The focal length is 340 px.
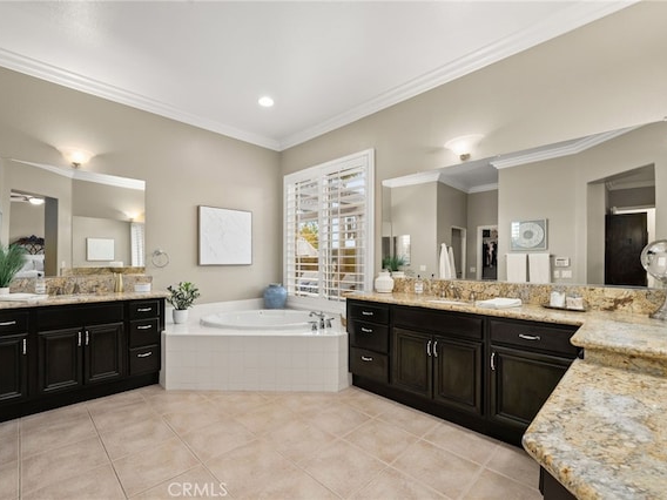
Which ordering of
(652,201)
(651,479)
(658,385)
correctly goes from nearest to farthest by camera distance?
1. (651,479)
2. (658,385)
3. (652,201)

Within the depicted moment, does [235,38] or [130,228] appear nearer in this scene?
[235,38]

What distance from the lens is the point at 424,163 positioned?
11.0ft

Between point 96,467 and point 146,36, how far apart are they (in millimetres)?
2976

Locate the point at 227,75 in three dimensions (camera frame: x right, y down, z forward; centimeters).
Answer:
(-100, -163, 316)

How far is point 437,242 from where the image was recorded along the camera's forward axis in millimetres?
3250

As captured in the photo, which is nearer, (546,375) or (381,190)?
(546,375)

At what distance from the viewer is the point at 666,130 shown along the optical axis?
216 centimetres

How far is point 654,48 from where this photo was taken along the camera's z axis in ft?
7.25

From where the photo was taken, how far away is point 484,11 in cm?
240

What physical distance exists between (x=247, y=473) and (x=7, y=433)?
70.5 inches

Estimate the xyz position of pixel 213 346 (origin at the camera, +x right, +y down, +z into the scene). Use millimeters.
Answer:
(-1107, 887, 3093)

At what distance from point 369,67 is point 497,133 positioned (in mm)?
1248

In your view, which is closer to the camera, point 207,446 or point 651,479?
point 651,479

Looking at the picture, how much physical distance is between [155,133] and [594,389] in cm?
422

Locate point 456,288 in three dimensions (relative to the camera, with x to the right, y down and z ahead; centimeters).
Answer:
(110, 34, 313)

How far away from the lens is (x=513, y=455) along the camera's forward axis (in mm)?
2177

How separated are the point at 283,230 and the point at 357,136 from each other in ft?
5.55

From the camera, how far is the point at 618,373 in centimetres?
126

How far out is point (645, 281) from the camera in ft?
7.36

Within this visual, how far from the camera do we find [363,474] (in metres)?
1.96

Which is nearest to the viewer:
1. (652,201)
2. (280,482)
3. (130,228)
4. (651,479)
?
(651,479)

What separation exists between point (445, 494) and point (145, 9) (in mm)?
3538
